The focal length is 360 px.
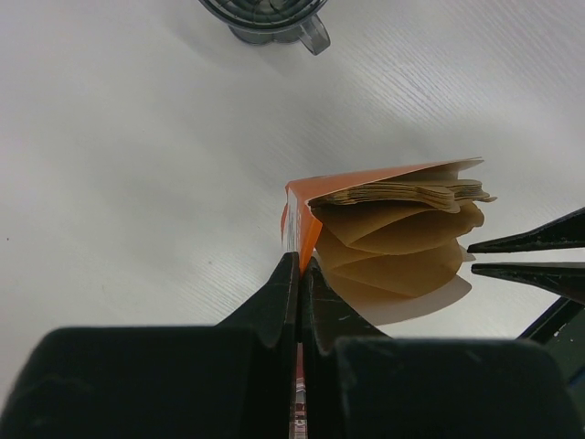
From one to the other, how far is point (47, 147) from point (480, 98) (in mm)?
394

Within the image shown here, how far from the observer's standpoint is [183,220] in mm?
340

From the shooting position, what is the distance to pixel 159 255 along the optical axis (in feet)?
1.145

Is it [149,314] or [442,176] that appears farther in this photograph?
[149,314]

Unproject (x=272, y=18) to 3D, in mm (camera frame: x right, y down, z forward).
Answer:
(-16, -133, 235)

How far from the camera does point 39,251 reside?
0.344m

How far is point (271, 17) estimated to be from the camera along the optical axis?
0.235 m

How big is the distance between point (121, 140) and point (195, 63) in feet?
0.314

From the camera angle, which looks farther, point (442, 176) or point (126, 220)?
point (126, 220)

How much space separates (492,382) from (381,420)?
0.034ft

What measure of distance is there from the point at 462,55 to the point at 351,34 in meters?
0.100

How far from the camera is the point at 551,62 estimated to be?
0.314m

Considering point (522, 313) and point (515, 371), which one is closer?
point (515, 371)

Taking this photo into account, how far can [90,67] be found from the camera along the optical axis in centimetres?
30.2

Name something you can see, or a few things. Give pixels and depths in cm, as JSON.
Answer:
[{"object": "handle", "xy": [315, 35], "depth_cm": 24.0}]

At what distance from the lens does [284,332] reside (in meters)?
0.074

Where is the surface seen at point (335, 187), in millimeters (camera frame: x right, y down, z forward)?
(17, -14, 154)

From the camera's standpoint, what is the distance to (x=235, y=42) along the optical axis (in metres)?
0.301
